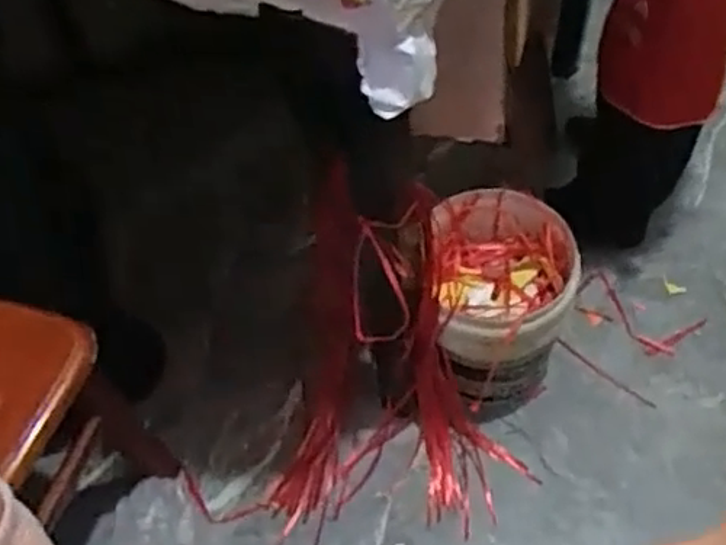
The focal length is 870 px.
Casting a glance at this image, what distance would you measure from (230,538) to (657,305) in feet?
2.603

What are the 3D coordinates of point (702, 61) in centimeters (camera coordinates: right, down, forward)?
(45.8, -28.6, 112.3)

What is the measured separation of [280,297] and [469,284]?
413 mm

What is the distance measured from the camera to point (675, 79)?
1.162m

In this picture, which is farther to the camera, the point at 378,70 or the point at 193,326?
the point at 193,326

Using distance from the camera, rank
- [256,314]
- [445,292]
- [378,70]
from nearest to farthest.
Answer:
[378,70] → [445,292] → [256,314]

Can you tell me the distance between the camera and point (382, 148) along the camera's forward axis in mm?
1430

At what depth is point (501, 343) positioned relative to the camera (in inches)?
47.88

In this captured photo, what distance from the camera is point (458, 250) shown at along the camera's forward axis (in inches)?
52.94

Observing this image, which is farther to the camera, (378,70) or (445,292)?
(445,292)

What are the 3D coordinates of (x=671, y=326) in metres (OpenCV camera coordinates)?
(0.535, 0.094, 1.441)

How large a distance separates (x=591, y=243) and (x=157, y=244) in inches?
30.58

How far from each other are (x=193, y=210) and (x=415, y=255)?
1.805 ft

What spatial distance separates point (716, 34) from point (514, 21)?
0.266m

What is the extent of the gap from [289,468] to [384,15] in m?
0.814

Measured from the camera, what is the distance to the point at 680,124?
120.6 centimetres

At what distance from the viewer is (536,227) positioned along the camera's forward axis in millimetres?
1289

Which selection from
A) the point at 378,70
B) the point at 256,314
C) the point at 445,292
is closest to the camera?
the point at 378,70

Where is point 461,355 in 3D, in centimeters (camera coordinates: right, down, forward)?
(14.4, 12.1, 124.8)

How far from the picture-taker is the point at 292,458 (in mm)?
1356

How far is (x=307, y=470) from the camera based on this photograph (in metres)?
1.343

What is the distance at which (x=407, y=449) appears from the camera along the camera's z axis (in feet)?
4.377
